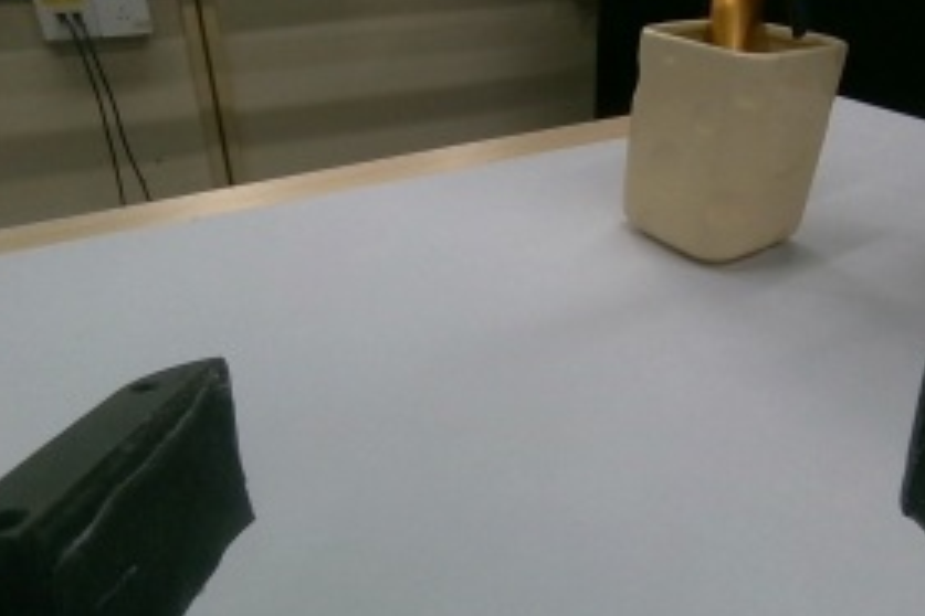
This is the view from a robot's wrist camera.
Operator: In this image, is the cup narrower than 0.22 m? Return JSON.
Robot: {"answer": true}
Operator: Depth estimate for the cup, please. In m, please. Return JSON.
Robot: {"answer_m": 0.342}
